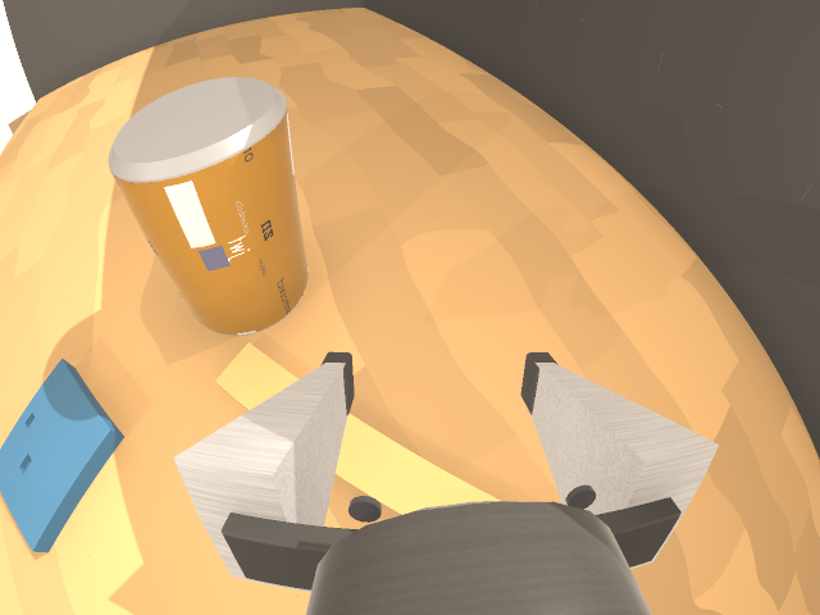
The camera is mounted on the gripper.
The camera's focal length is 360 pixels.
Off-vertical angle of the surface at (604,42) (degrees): 0
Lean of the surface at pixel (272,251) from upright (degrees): 0
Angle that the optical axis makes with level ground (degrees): 57
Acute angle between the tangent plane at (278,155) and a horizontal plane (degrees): 90
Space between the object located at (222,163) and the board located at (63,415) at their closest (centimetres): 7.6
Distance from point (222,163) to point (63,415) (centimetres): 16.2
